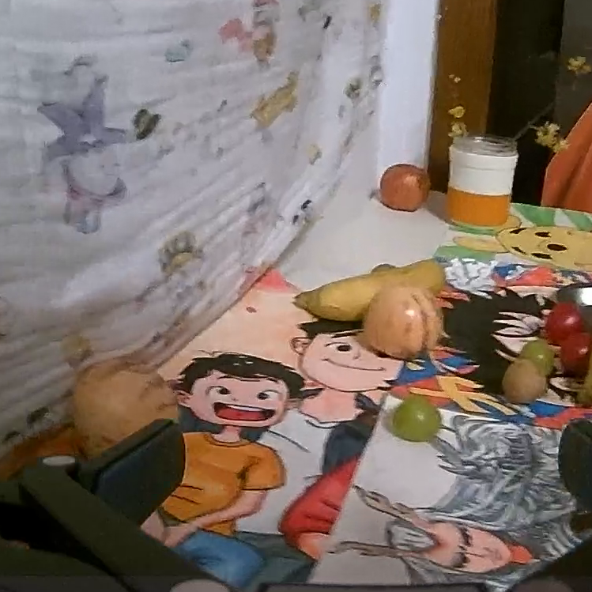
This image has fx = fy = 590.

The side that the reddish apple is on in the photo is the right.
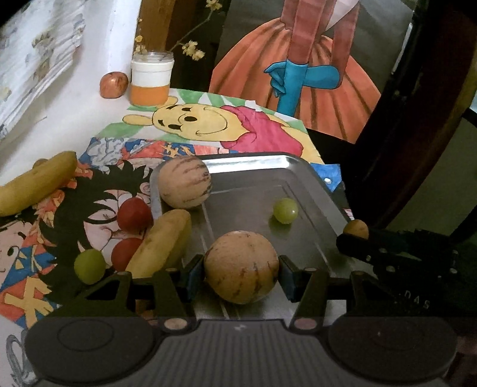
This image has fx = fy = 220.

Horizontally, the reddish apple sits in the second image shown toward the left.
